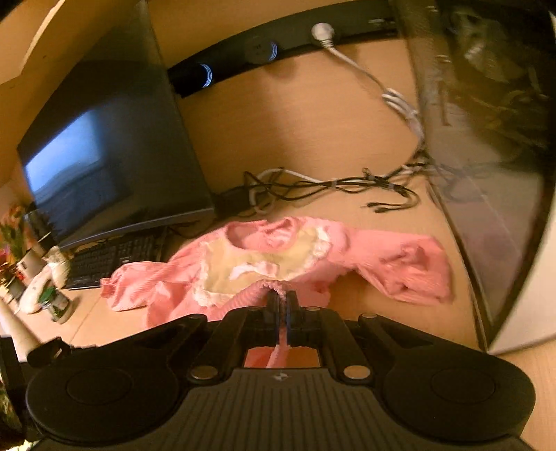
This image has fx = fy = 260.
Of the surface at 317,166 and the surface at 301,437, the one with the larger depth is the surface at 317,166.
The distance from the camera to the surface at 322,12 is 33.2 centimeters.
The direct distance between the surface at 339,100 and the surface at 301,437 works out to 52.2 centimeters.
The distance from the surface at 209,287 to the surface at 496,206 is 39.7 centimeters.
